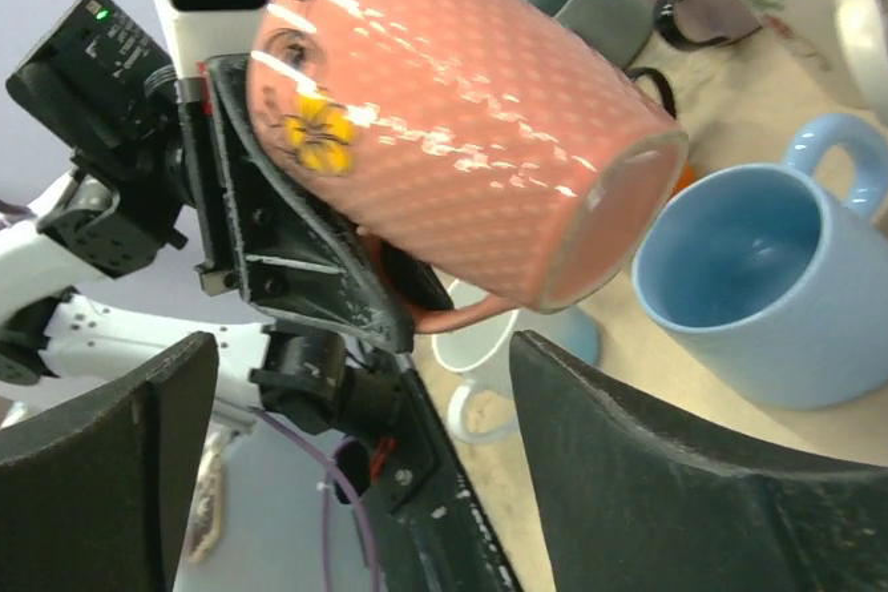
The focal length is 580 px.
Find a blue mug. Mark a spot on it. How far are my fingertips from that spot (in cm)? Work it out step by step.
Where the fingertips would meet: pixel (363, 341), depth ≈ 15.0 cm
Blue mug: pixel (779, 305), depth ≈ 23.6 cm
Ahead = object depth − fingertip depth = 23.6 − 15.0 = 8.6 cm
Right of the fingertips ≈ 17.1 cm
Down from the fingertips ≈ -0.6 cm
Distance = √(ahead² + right² + down²) = √(8.6² + 17.1² + (-0.6)²) = 19.2 cm
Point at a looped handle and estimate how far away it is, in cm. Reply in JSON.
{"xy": [666, 25], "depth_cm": 39.6}
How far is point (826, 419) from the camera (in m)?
0.28
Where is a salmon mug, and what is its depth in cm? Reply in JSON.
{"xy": [447, 116], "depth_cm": 12.8}
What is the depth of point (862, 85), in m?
0.26
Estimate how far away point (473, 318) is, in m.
0.19
